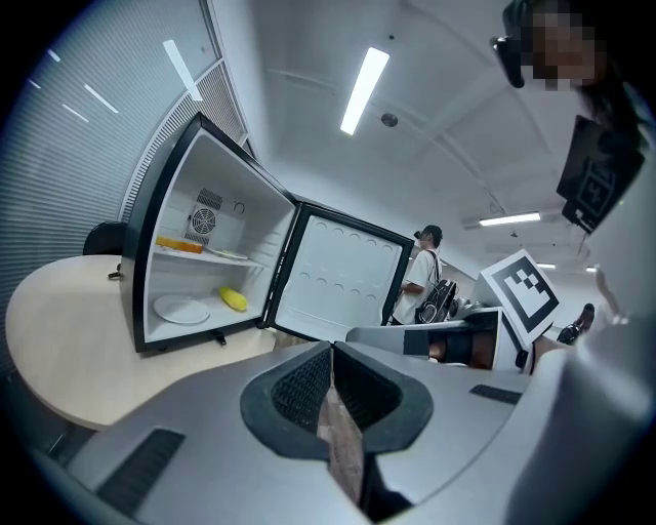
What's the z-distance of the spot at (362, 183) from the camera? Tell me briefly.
Maybe 2.922m.

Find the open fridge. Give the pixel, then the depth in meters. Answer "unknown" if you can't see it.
(245, 229), 0.571m

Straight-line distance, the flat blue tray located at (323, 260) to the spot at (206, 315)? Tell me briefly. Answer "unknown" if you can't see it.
unknown

